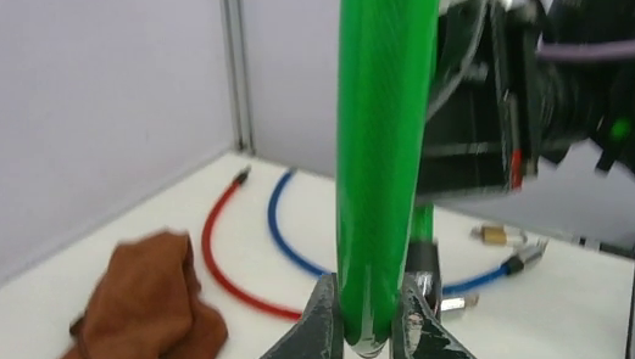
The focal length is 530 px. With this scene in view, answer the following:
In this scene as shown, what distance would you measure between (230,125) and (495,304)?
0.624 m

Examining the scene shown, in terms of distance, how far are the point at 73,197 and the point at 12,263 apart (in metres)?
0.116

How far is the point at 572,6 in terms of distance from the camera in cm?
30.2

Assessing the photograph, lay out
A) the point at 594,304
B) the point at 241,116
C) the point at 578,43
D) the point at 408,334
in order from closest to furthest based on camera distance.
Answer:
the point at 408,334 → the point at 578,43 → the point at 594,304 → the point at 241,116

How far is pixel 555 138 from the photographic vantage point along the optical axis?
305 mm

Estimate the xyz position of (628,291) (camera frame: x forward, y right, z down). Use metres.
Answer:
(0.623, 0.398, 0.143)

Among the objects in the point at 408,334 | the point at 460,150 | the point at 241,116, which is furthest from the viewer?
the point at 241,116

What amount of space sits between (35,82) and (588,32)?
64.4 cm

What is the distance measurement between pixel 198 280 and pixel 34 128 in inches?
11.32

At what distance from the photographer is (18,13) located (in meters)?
0.668

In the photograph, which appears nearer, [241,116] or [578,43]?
[578,43]

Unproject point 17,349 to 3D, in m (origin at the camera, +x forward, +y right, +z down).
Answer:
(0.582, -0.315, 0.182)

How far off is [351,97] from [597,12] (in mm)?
288

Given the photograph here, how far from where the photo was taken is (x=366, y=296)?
0.094m

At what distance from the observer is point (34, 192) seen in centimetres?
72.9

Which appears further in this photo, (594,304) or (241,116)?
(241,116)

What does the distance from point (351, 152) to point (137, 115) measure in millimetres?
823

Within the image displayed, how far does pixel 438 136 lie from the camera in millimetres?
252

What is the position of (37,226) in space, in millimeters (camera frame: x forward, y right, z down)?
(740, -369, 65)

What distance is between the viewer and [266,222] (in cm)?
78.7

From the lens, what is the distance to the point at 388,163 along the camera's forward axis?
0.074 metres

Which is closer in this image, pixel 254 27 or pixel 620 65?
pixel 620 65

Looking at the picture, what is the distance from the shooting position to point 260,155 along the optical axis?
107.5cm
